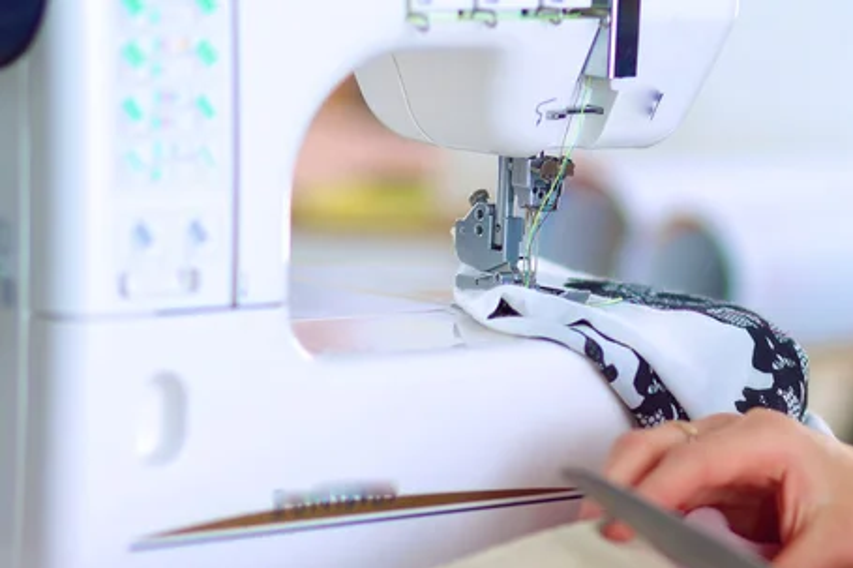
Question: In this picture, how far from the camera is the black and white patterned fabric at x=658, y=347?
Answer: 99.7 cm

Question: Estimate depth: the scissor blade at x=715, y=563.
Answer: 81.3 cm

